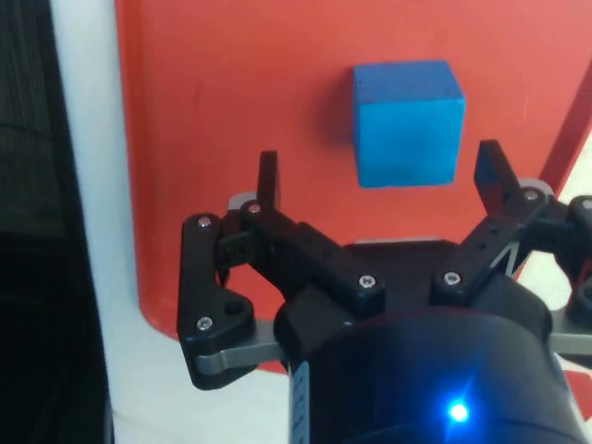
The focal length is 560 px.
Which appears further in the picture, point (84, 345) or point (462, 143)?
point (84, 345)

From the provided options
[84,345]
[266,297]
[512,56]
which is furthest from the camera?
[84,345]

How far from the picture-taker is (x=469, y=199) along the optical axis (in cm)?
36.2

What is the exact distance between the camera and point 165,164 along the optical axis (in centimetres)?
34.8

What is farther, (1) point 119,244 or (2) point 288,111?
(1) point 119,244

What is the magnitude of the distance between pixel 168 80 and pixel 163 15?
0.04 meters

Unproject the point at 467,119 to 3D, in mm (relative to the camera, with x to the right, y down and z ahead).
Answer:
(98, -65, 328)

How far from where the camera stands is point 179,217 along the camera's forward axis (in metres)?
0.37

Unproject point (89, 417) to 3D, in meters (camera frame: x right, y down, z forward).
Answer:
(-0.399, 0.355, 1.085)

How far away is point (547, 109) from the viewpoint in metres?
0.32

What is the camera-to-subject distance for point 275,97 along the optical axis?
32.1cm

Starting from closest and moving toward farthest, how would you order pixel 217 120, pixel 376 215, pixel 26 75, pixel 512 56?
pixel 512 56
pixel 217 120
pixel 376 215
pixel 26 75

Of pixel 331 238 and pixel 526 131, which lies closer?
pixel 526 131

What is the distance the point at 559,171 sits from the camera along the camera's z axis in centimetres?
34.1

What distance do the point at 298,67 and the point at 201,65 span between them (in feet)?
0.17

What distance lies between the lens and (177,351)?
463 millimetres

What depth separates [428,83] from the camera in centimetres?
27.4

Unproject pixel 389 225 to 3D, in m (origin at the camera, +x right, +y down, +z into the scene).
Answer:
(0.062, -0.005, 0.376)

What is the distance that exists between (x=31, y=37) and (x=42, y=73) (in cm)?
7.0

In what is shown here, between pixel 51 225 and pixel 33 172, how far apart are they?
0.14 meters

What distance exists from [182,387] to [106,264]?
14.6 centimetres

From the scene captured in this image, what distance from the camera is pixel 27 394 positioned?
3.533ft

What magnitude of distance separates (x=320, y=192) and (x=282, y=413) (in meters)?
0.25
